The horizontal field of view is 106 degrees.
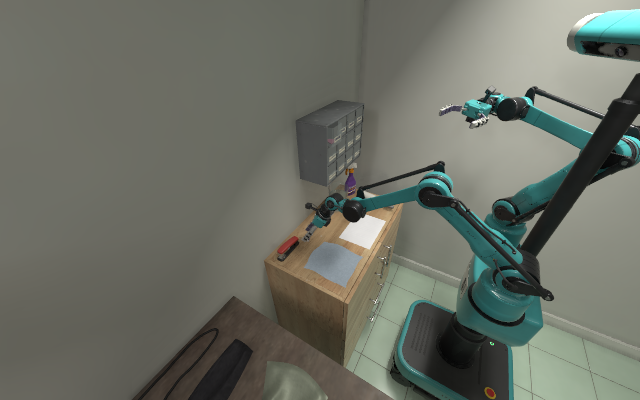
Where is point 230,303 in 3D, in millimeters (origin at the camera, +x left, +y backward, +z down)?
(374, -1023, 433)

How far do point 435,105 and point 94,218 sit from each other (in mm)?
1533

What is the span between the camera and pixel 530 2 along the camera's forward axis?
1.007 m

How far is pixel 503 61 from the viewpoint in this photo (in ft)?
3.737

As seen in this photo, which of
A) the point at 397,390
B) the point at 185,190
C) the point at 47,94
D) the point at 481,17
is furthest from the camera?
the point at 397,390

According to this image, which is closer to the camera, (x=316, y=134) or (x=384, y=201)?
(x=384, y=201)

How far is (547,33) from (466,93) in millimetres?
345

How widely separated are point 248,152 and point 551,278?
1941mm

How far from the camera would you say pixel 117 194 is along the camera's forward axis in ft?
1.892

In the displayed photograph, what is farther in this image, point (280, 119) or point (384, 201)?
point (280, 119)

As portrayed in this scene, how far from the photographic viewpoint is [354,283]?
1.070 m

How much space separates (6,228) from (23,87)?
0.828 ft

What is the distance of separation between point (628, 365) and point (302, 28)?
2610 mm

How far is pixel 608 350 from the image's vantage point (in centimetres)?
154.9

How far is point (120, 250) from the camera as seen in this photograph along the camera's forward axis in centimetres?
61.8

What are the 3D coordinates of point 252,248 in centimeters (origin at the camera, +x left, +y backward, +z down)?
(29.8, -108.1, 21.4)

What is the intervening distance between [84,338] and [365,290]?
3.428 feet

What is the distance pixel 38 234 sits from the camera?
1.577ft

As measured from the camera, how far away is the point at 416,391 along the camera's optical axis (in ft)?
4.446

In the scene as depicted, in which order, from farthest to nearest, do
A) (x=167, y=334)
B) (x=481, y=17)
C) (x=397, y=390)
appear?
(x=397, y=390)
(x=481, y=17)
(x=167, y=334)

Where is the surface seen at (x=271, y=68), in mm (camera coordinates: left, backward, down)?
(174, -876, -471)

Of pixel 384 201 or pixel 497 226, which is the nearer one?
pixel 384 201

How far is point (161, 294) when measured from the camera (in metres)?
0.755
